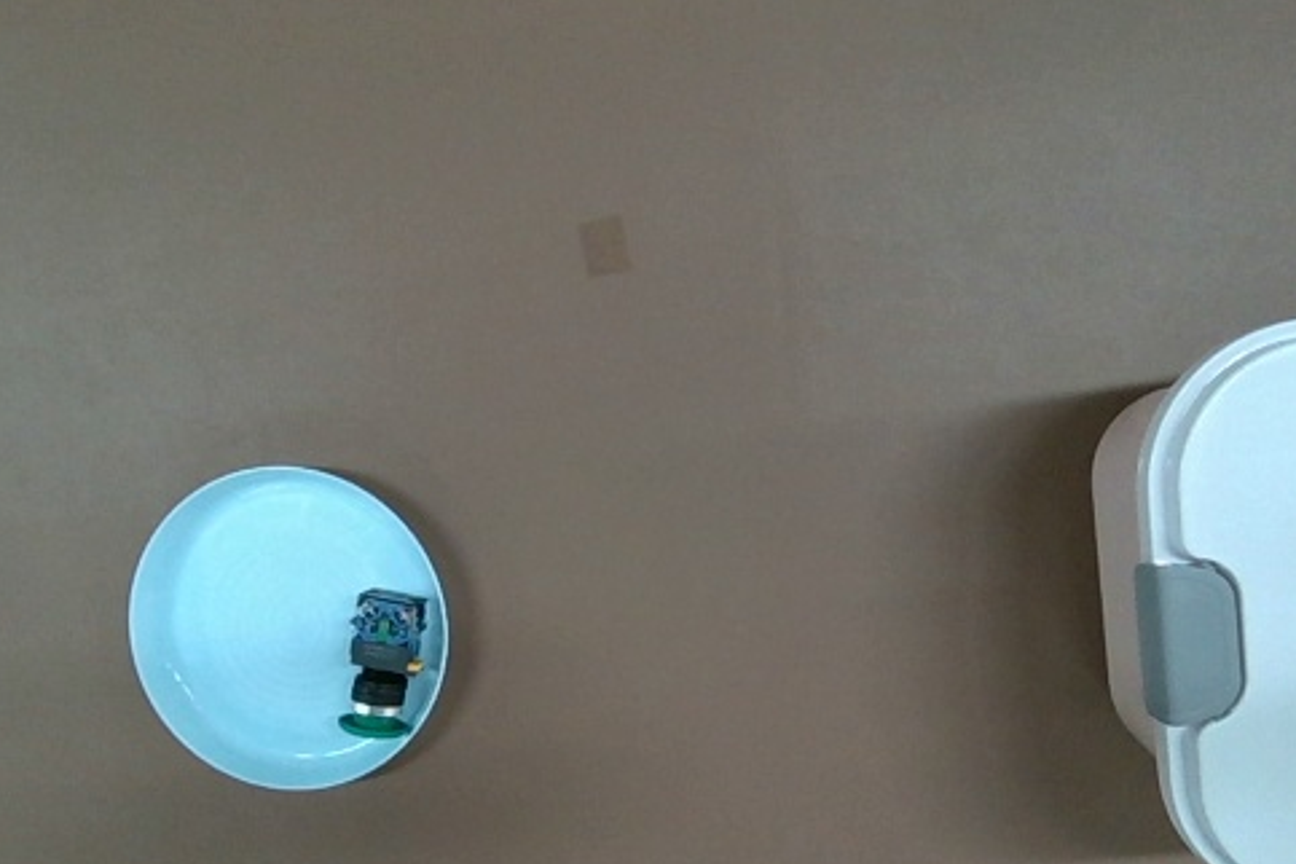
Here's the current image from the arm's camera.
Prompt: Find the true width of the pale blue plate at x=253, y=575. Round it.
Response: My estimate is 7 inches.

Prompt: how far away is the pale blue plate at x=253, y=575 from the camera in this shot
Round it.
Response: 23 inches from the camera.

